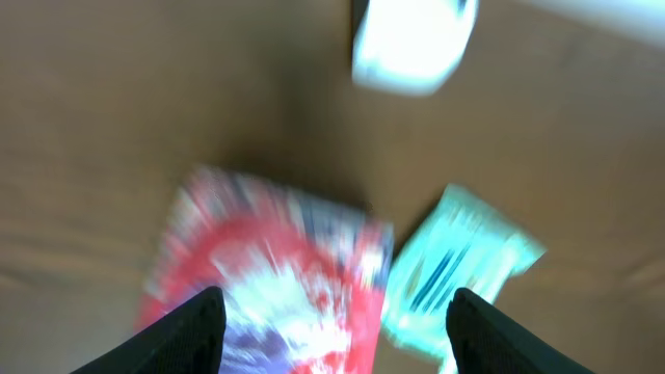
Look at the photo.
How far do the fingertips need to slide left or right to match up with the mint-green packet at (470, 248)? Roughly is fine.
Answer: 10cm to the right
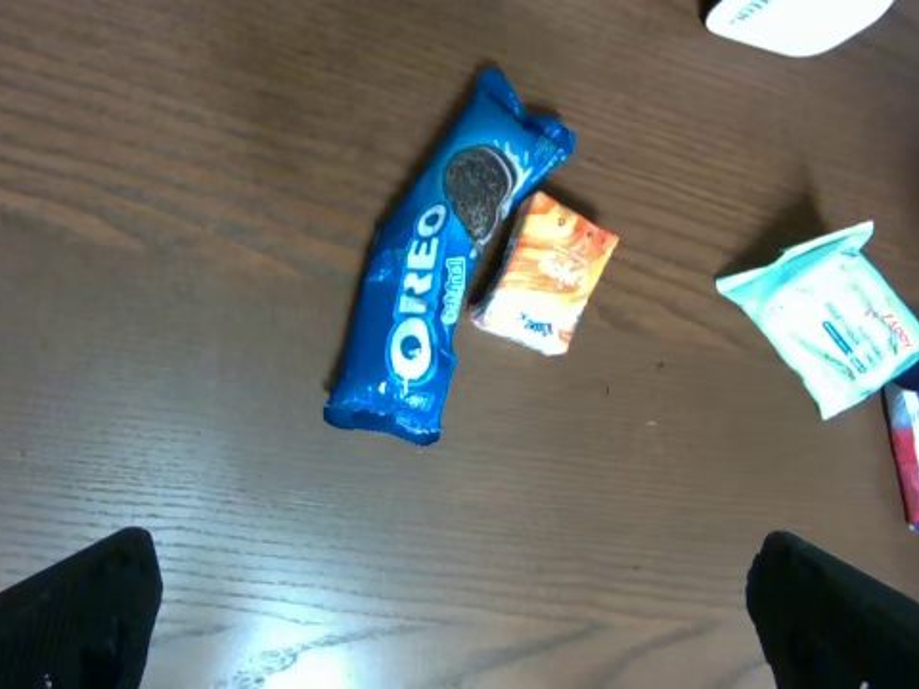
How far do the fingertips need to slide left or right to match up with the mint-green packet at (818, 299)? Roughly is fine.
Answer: 21cm to the right
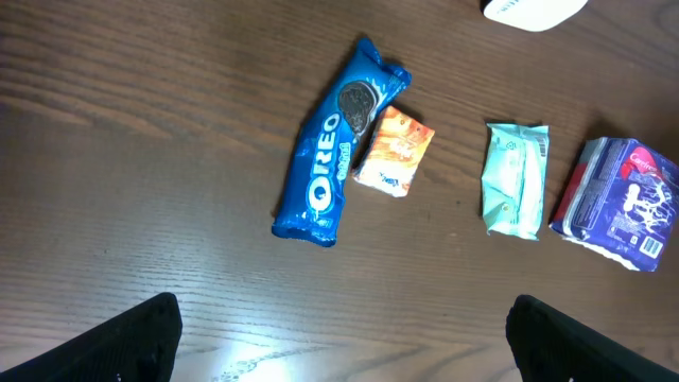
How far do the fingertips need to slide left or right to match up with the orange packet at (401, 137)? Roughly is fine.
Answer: 5cm to the right
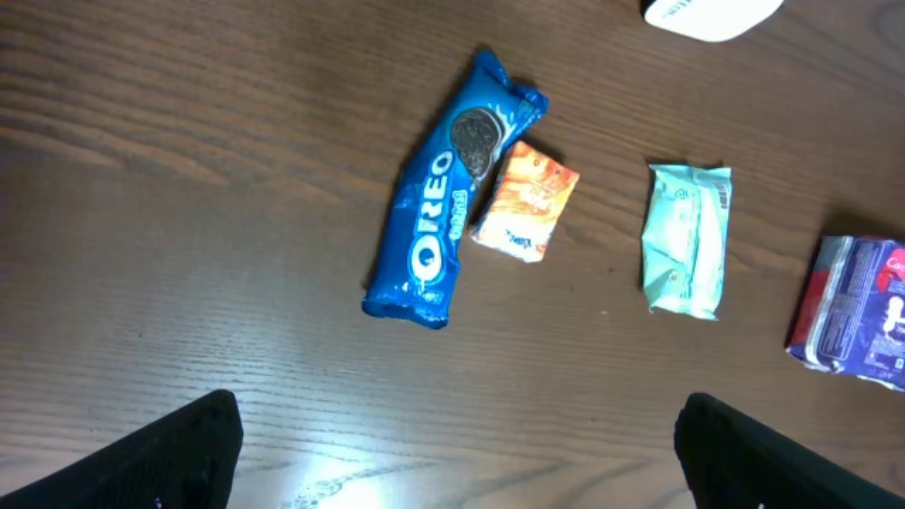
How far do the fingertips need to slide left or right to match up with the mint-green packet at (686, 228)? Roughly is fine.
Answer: 18cm to the right
